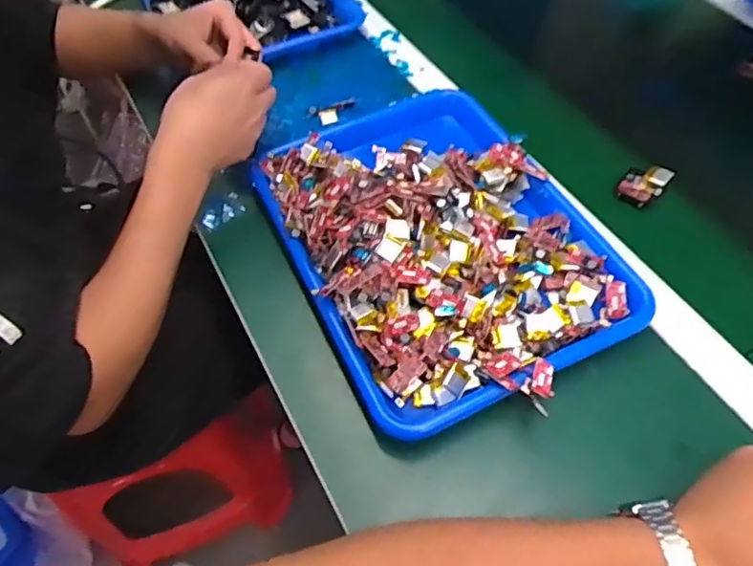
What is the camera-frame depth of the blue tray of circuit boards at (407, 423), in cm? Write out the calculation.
Edge pixels: (366, 114), (506, 397)
Actual size across the line of sight ≈ 28.2 cm
Apparent size = sqrt((506 - 366)^2 + (397 - 114)^2) = 316 px
Focal length ≈ 570 px
Depth = focal length * actual size / apparent size = 570 * 28.2 / 316 = 50.9 cm
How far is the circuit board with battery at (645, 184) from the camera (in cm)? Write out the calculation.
Edge pixels: (617, 183), (670, 182)
Actual size across the line of sight ≈ 5.4 cm
Apparent size = sqrt((670 - 617)^2 + (183 - 182)^2) = 53 px
Depth = focal length * actual size / apparent size = 570 * 5.4 / 53 = 58.1 cm
